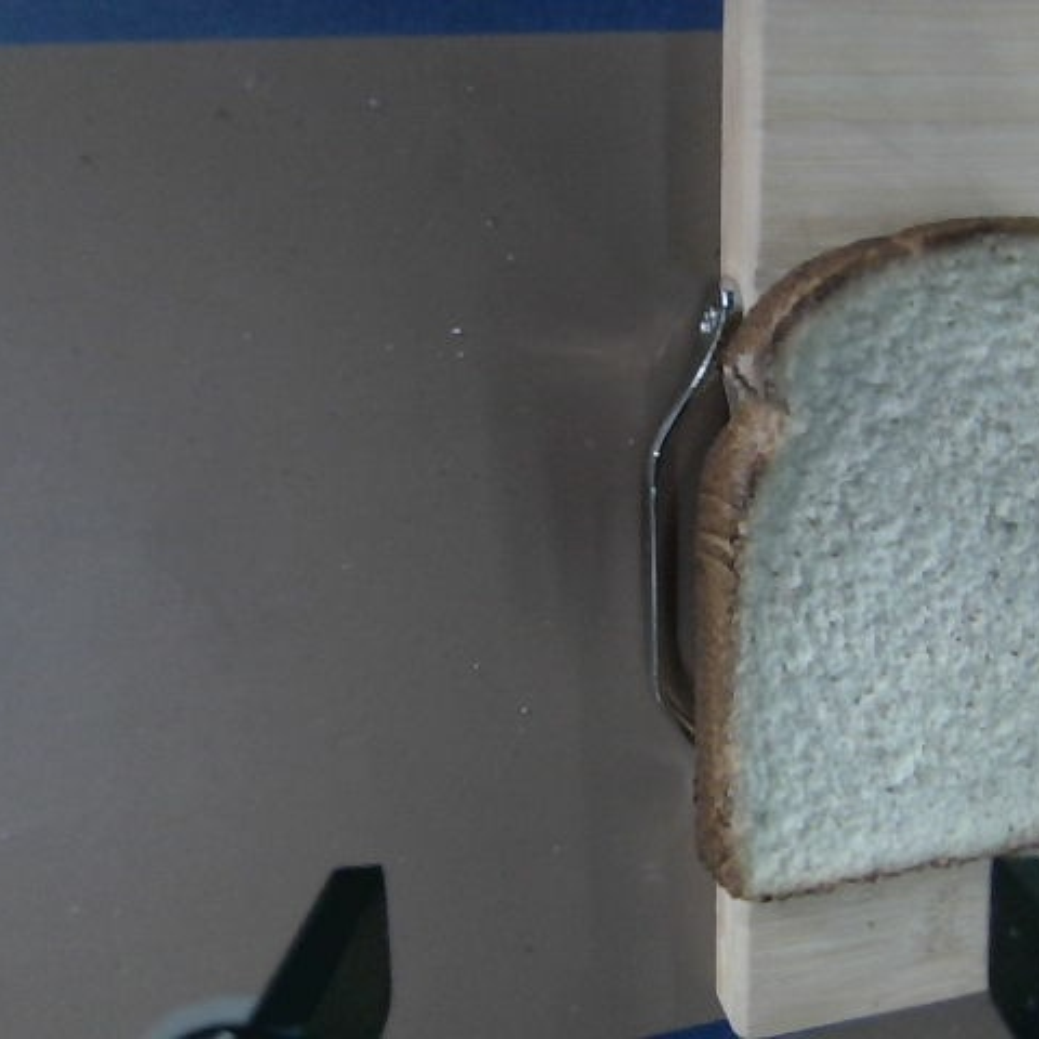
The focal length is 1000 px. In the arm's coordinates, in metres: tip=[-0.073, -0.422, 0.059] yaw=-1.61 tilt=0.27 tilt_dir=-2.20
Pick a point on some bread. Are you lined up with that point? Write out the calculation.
Bread: at (951, 507)
Spot straight below the gripper: (595, 717)
Gap right in the picture ~ 0.065 m
Gap up in the picture ~ 0.050 m
Picture right, in the arm's axes = (cos(yaw), sin(yaw)) = (cos(-1.61), sin(-1.61)) = (-0.039, -0.999)
Picture up, in the arm's axes = (-sin(yaw), cos(yaw)) = (0.999, -0.039)
Move = gap right * picture right + gap up * picture up = 0.065 * (-0.039, -0.999) + 0.050 * (0.999, -0.039) = (0.047, -0.067) m
Target = tip + move = (-0.073, -0.422) + (0.047, -0.067) = (-0.026, -0.489) m
Distance to move = sqrt(0.047**2 + (-0.067)**2) = 0.082 m
Lined up (within 0.02 m)? 0.082 >= 0.02, so no
